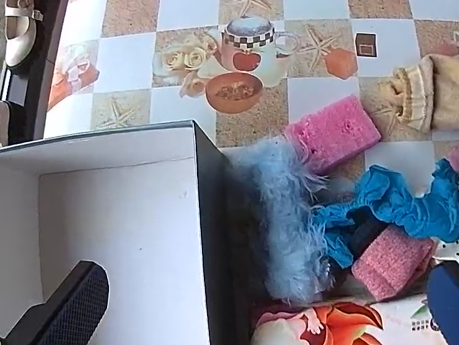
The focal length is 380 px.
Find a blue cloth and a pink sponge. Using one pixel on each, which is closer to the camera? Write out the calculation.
Blue cloth: at (435, 213), depth: about 23.9 cm
Pink sponge: at (339, 131), depth: about 31.1 cm
Depths: 23.9 < 31.1
Answer: blue cloth
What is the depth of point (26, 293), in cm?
29.6
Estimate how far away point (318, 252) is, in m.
0.272
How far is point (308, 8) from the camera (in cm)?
35.9
